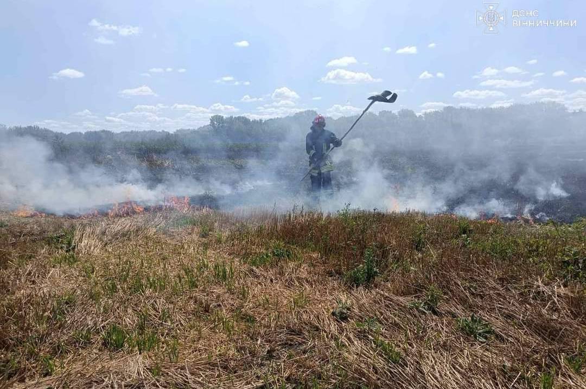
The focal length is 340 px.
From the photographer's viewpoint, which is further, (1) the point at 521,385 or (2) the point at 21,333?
(2) the point at 21,333

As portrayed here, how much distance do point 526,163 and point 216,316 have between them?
19537 mm

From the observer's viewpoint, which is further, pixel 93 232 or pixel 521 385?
pixel 93 232

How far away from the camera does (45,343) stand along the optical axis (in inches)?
102

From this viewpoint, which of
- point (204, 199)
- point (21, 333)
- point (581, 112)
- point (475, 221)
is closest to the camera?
point (21, 333)

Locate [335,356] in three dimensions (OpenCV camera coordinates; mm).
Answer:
(295, 1140, 2379)

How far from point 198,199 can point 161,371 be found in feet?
32.5

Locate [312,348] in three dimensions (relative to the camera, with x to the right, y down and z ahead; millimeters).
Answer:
(148, 1157, 2541)

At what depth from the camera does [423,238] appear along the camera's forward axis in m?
4.88

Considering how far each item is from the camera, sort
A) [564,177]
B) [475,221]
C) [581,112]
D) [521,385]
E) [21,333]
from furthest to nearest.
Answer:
1. [581,112]
2. [564,177]
3. [475,221]
4. [21,333]
5. [521,385]

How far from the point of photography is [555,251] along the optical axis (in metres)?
3.97

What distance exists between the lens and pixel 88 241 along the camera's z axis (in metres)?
4.80

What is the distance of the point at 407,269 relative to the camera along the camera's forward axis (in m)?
3.82

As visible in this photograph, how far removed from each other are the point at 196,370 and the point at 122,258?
261cm

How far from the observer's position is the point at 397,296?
10.6 feet

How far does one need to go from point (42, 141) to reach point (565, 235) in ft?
68.5

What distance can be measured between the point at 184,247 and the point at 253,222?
1.64m

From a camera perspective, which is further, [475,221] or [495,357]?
[475,221]

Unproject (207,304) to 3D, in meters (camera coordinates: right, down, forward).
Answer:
(-0.81, 1.05, 3.23)

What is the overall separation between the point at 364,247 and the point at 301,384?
251 cm

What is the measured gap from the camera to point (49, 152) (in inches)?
621

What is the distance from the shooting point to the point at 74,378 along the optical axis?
2.22 meters

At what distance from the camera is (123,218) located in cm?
676
